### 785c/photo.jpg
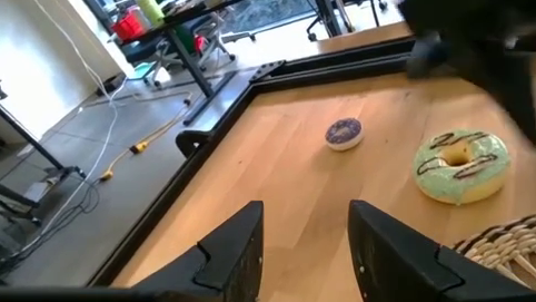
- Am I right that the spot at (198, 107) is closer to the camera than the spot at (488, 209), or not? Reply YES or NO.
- NO
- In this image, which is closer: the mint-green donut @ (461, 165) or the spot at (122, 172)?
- the mint-green donut @ (461, 165)
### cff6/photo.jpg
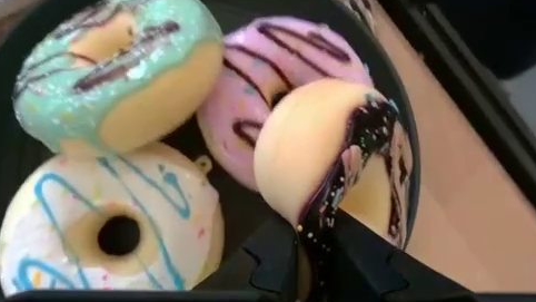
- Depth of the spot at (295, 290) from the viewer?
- 8 centimetres
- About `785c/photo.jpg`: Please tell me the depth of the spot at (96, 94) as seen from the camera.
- 505 centimetres
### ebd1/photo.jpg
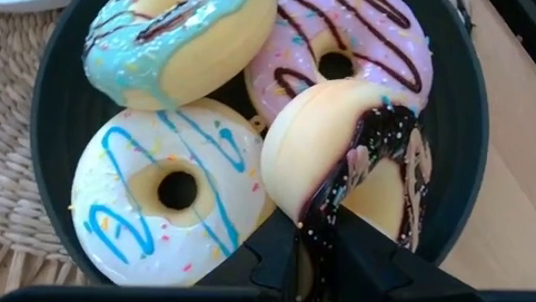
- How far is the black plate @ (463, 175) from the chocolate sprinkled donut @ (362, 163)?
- 9 centimetres
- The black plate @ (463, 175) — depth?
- 15 centimetres
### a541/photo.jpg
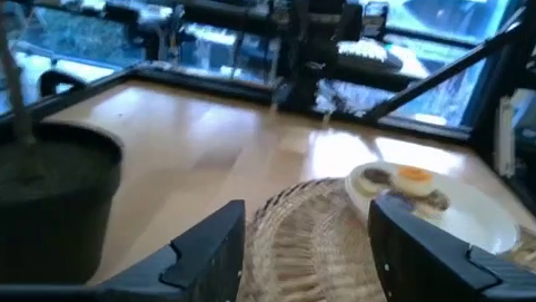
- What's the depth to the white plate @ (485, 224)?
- 43 centimetres
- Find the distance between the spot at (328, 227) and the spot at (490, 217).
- 21 centimetres
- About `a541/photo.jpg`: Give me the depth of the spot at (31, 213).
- 21 centimetres
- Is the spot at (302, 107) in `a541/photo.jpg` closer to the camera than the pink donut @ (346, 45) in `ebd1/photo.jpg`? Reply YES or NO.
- NO
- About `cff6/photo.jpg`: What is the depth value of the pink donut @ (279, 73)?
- 15 centimetres
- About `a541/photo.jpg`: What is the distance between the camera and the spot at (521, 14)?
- 56 centimetres
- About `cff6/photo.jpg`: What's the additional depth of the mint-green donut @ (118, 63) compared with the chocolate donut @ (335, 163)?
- 4 centimetres
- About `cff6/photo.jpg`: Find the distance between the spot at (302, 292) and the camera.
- 9 centimetres
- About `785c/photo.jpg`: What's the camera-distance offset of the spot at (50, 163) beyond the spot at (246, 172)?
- 327 centimetres
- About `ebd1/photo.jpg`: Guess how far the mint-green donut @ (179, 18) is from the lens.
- 12 centimetres
